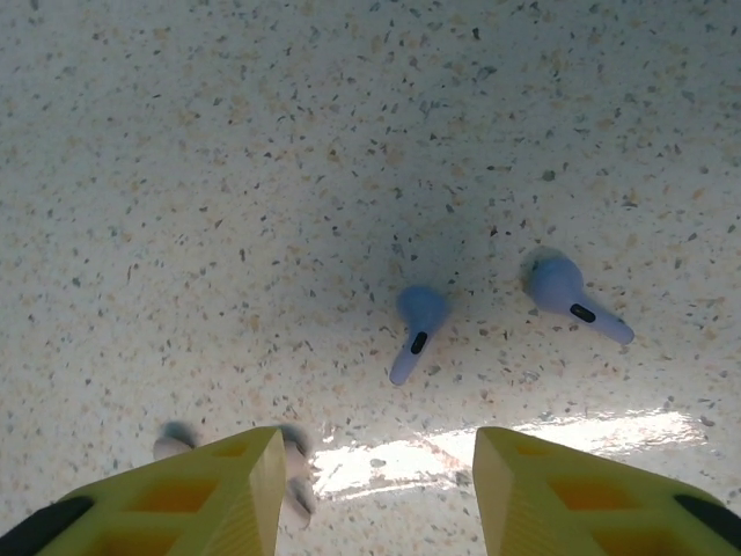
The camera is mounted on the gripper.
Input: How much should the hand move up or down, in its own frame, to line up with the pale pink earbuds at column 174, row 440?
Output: 5.5 cm down
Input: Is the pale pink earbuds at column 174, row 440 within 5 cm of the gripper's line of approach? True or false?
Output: false
